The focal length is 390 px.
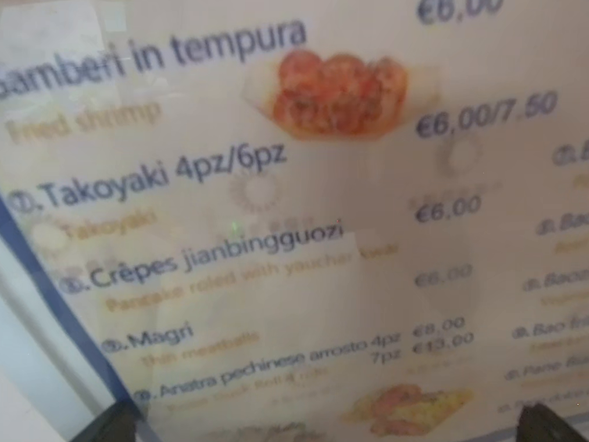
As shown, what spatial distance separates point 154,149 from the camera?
0.212ft

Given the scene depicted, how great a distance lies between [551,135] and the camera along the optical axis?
0.067 m

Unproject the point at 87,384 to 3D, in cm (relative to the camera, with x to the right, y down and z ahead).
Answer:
(-4.6, 3.4, 9.3)

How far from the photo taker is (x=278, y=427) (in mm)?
111

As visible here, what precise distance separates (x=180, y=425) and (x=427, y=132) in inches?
3.61

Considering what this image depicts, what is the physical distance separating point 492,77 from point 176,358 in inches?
3.28

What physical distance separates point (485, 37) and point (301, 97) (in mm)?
30

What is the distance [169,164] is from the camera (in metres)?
0.066

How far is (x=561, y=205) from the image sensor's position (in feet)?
0.247

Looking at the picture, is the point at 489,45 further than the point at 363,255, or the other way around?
the point at 363,255

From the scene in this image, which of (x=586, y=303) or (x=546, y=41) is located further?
(x=586, y=303)

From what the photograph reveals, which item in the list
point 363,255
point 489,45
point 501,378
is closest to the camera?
point 489,45

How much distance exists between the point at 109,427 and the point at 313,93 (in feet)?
0.263

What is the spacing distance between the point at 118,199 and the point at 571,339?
0.114 meters

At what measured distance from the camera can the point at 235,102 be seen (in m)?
0.061

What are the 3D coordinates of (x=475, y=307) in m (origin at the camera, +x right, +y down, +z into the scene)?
(0.043, 0.019, 0.090)

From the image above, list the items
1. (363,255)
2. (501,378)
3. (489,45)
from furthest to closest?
(501,378) > (363,255) > (489,45)

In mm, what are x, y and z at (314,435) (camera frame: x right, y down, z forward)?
(6, 58, 115)

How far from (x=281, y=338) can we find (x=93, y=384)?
4.4cm

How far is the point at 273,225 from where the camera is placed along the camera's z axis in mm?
73

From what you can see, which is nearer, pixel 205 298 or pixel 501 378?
pixel 205 298

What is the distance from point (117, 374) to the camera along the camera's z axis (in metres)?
0.092

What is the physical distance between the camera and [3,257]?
0.240 feet
